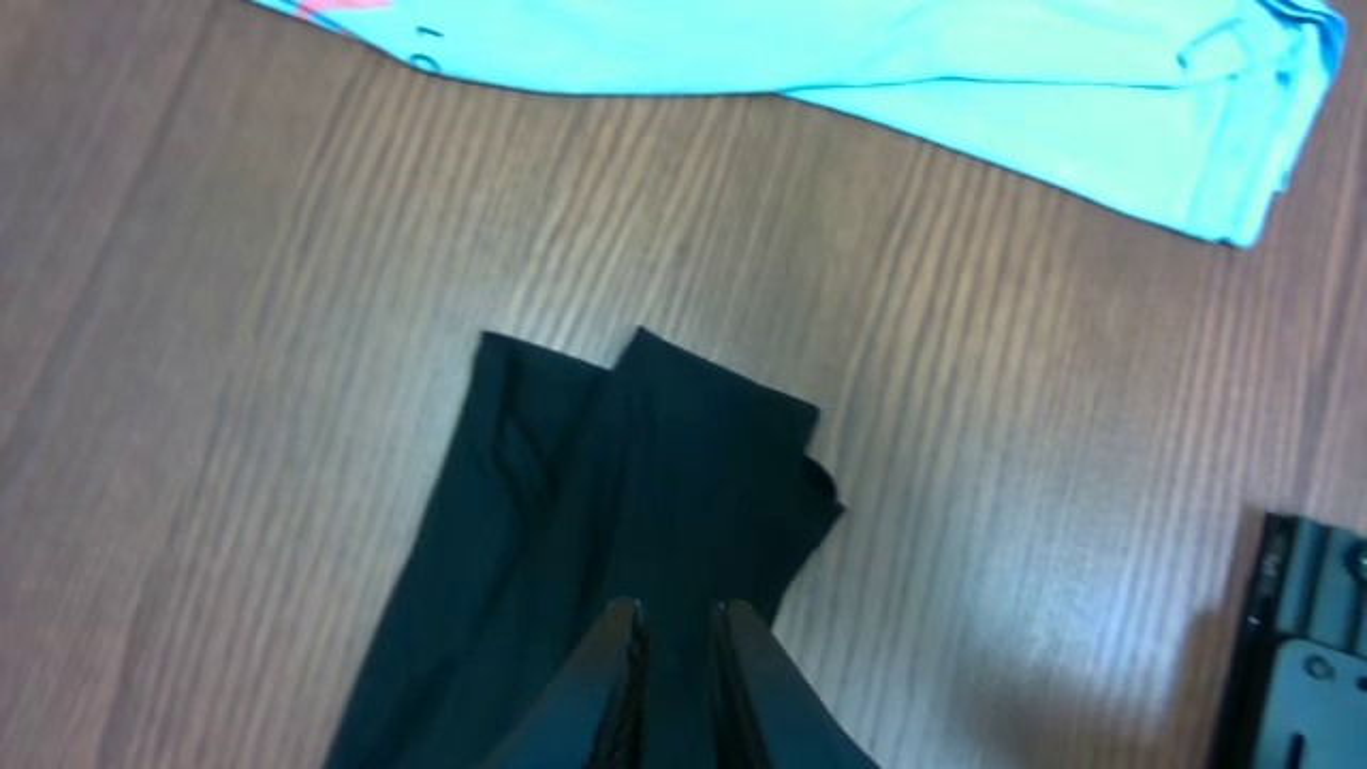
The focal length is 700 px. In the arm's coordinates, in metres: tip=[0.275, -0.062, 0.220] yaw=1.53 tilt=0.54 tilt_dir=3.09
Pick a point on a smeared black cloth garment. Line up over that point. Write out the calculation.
Smeared black cloth garment: at (633, 488)
Spot straight below the gripper: (676, 514)
Offset right in the picture ≈ -0.021 m
Offset up in the picture ≈ 0.012 m
Picture right, in the arm's axes = (cos(yaw), sin(yaw)) = (cos(1.53), sin(1.53)) = (0.041, 0.999)
Picture up, in the arm's axes = (-sin(yaw), cos(yaw)) = (-0.999, 0.041)
Move = offset right * picture right + offset up * picture up = -0.021 * (0.041, 0.999) + 0.012 * (-0.999, 0.041) = (-0.013, -0.020) m
Target = tip + move = (0.275, -0.062) + (-0.013, -0.020) = (0.262, -0.082) m
Distance to move = sqrt((-0.013)^2 + (-0.020)^2) = 0.024 m
Lined up before moving (within 0.02 m)? 0.024 >= 0.02, so no
